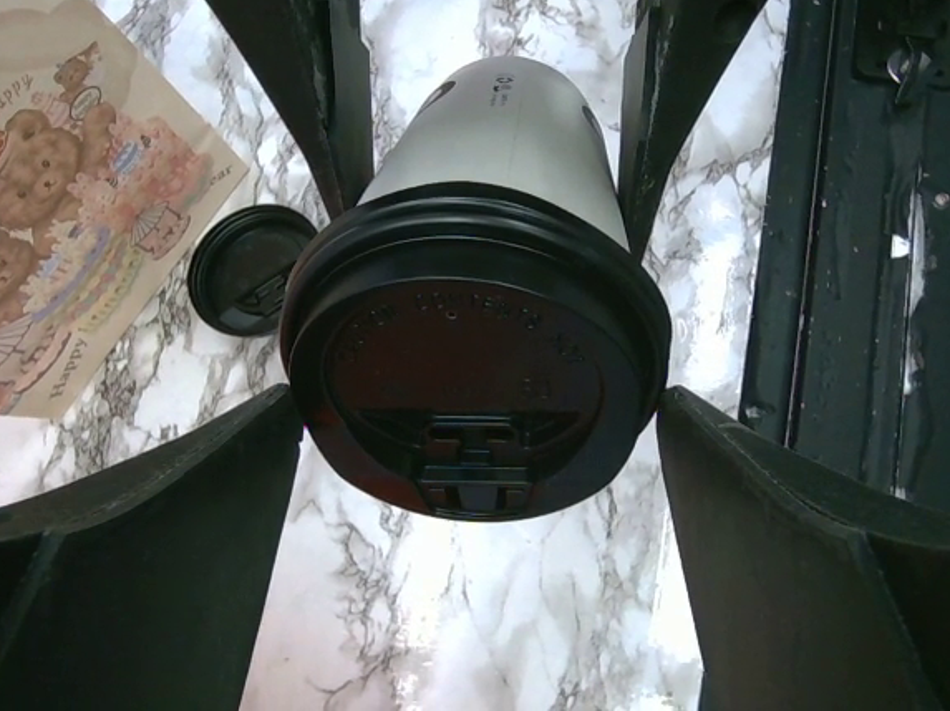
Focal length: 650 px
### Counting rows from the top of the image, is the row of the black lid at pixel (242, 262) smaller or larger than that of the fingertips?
smaller

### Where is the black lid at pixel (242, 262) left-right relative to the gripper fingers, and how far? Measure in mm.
171 left

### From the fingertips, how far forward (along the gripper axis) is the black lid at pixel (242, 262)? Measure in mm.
229

